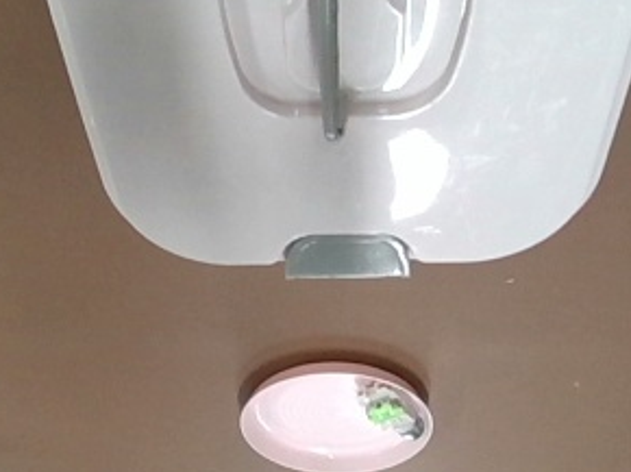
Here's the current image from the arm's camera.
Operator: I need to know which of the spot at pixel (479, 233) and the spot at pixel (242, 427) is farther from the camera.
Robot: The spot at pixel (242, 427).
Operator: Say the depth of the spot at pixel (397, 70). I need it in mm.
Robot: 353 mm.
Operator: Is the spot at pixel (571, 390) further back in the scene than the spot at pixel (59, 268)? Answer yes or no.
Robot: Yes.
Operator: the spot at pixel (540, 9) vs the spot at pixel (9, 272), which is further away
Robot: The spot at pixel (9, 272).
